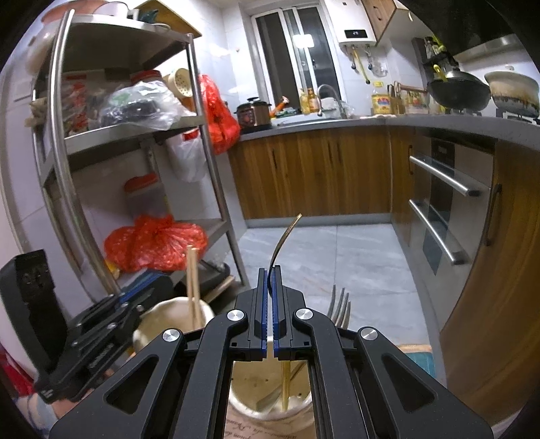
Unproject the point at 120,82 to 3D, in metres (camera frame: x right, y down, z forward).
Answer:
(-0.677, -0.635, 0.586)

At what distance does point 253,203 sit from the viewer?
1683 mm

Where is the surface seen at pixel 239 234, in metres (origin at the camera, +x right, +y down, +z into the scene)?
(-0.255, 0.087, 1.694)

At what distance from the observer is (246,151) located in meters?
1.493

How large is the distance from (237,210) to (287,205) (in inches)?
16.23

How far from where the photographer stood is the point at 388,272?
3.258 feet

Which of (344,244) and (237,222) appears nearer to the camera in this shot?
(344,244)

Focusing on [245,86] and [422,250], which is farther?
[245,86]

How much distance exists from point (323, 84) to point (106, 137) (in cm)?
182.1

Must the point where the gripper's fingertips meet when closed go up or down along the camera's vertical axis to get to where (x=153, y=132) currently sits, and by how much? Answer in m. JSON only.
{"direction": "up", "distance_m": 0.310}

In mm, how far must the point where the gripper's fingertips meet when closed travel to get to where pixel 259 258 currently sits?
1273

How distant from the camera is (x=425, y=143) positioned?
61.2 centimetres

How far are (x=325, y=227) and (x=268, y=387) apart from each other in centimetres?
146.6

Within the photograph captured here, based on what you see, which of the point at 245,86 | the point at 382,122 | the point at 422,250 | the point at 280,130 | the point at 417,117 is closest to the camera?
the point at 417,117

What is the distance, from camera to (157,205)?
73.6 cm

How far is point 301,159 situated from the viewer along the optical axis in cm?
140.6

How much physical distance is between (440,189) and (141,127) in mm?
952

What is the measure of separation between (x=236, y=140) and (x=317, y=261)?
3.326 feet

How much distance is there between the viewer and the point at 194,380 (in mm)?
45

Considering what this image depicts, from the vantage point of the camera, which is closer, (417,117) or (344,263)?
(417,117)

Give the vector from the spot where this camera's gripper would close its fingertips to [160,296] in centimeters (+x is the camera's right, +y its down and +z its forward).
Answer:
(-9.4, 2.5, 2.1)

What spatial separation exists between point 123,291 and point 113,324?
0.393 meters

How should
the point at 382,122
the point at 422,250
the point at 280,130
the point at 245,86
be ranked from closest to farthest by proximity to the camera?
the point at 422,250
the point at 382,122
the point at 280,130
the point at 245,86

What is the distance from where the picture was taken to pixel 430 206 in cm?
65.5

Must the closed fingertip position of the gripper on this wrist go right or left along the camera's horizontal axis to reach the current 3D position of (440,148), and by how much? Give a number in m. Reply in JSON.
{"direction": "right", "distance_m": 0.575}

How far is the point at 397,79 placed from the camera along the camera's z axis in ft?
3.855

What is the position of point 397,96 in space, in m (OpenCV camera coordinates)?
(1.027, -1.031, 1.218)
